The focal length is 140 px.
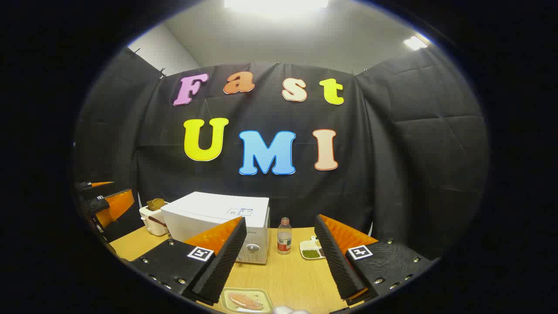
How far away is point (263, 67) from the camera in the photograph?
86.1 cm

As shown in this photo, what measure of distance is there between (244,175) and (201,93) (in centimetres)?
75.0

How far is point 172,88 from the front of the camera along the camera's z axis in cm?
76.2

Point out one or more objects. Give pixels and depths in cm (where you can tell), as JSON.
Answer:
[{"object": "small green plate", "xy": [246, 299]}, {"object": "small clear bottle", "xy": [284, 237]}, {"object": "white toaster", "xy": [152, 218]}, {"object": "wooden table", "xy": [292, 274]}, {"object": "white microwave", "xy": [216, 220], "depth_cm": 35.7}]

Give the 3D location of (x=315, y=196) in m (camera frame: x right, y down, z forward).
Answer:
(0.224, 0.249, 0.812)

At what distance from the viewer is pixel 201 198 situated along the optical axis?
0.52 m

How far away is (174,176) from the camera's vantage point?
29.69 inches

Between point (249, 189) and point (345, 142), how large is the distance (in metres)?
0.71

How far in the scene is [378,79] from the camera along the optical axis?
689 millimetres

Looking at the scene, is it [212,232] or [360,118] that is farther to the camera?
[360,118]

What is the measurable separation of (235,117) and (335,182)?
2.593ft

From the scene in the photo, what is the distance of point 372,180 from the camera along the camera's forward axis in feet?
2.62

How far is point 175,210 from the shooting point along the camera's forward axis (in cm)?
35.6

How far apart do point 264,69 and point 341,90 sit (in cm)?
63.7

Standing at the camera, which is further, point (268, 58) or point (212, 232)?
point (268, 58)

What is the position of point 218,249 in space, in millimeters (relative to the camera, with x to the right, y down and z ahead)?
(-45, 75, 75)

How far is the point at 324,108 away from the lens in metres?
0.88

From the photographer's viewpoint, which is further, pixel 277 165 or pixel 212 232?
pixel 277 165
